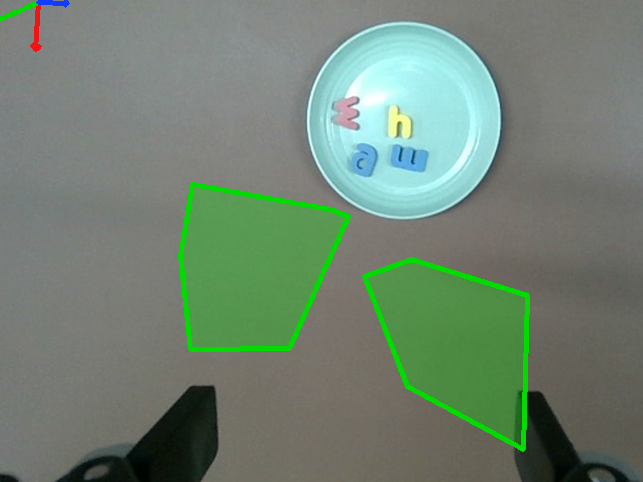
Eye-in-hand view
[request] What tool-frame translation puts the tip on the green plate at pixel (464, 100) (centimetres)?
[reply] Right 7.7 centimetres, up 15.8 centimetres, forward 38.4 centimetres.
